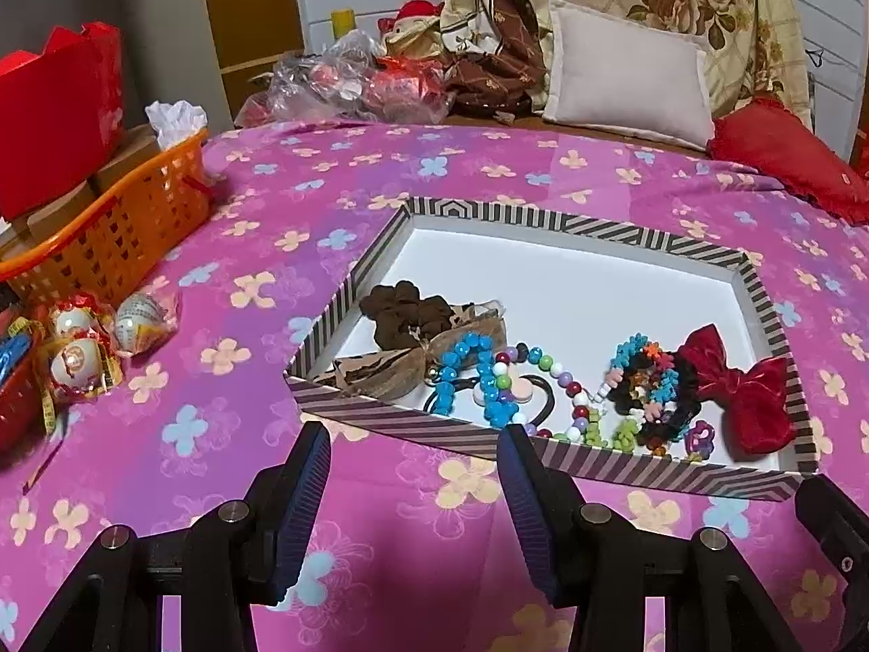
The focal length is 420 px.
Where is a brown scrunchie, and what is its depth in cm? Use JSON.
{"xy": [403, 318], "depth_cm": 27.9}
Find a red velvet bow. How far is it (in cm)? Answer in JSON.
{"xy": [753, 394], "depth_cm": 19.9}
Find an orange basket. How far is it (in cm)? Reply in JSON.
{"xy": [155, 205], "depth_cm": 39.5}
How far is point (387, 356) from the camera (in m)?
0.242
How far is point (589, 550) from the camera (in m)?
0.068
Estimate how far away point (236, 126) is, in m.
0.851
